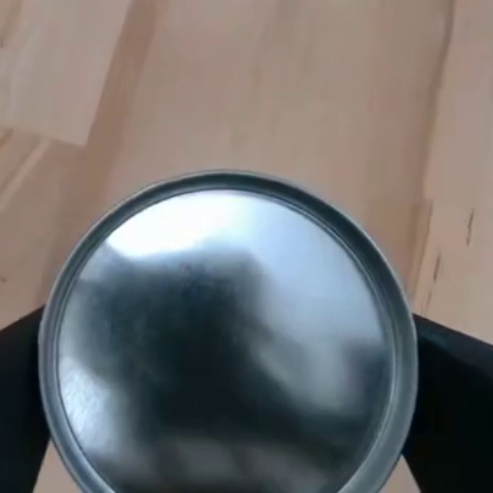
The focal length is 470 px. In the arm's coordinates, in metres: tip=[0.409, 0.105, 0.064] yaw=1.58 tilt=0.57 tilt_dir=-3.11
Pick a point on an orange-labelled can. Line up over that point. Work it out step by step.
Orange-labelled can: pixel (227, 333)
Where the gripper would land: (223, 316)
Offset right in the picture: about -0.002 m
Offset up in the picture: about -0.004 m
Picture right, in the arm's axes = (cos(yaw), sin(yaw)) = (cos(1.58), sin(1.58)) = (-0.009, 1.000)
Picture up, in the arm's axes = (-sin(yaw), cos(yaw)) = (-1.000, -0.009)
Move = offset right * picture right + offset up * picture up = -0.002 * (-0.009, 1.000) + (-0.004) * (-1.000, -0.009) = (0.004, -0.002) m
Target = tip + move = (0.409, 0.105) + (0.004, -0.002) = (0.413, 0.103) m
Distance to move = sqrt(0.004^2 + (-0.002)^2) = 0.004 m
Lined up before the move (within 0.02 m)? 0.004 < 0.02, so yes
